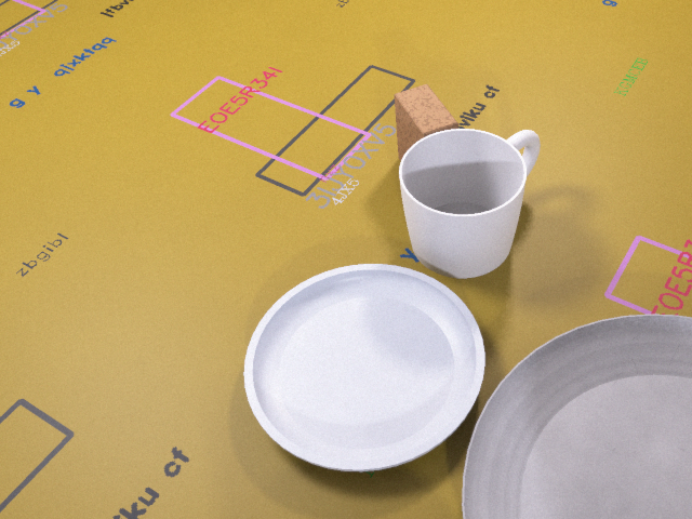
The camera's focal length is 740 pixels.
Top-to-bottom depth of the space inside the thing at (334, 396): 1.2 cm
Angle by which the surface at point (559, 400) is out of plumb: 65°
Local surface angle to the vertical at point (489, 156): 3°
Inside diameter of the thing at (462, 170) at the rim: 7.1 cm
